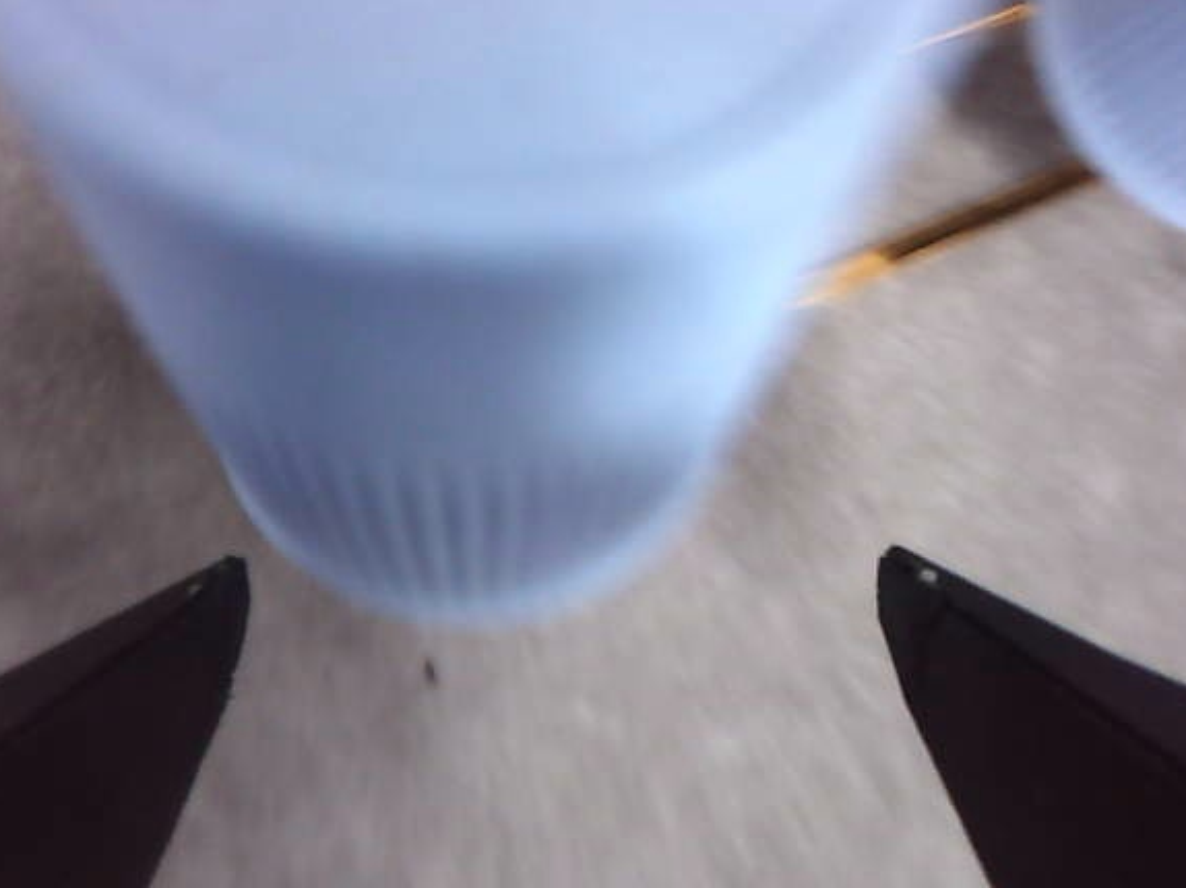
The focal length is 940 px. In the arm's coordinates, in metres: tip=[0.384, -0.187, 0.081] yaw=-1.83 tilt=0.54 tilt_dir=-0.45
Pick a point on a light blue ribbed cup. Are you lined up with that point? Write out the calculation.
Light blue ribbed cup: pixel (455, 195)
Going straight down, the gripper lands at: (551, 580)
Error right in the picture ≈ -0.016 m
Error up in the picture ≈ 0.052 m
Picture right, in the arm's axes = (cos(yaw), sin(yaw)) = (cos(-1.83), sin(-1.83)) = (-0.256, -0.967)
Picture up, in the arm's axes = (-sin(yaw), cos(yaw)) = (0.967, -0.256)
Move = error right * picture right + error up * picture up = -0.016 * (-0.256, -0.967) + 0.052 * (0.967, -0.256) = (0.054, 0.002) m
Goal = tip + move = (0.384, -0.187) + (0.054, 0.002) = (0.438, -0.185) m
Distance to move = sqrt(0.054^2 + 0.002^2) = 0.054 m
Lined up (within 0.02 m)? 0.054 >= 0.02, so no
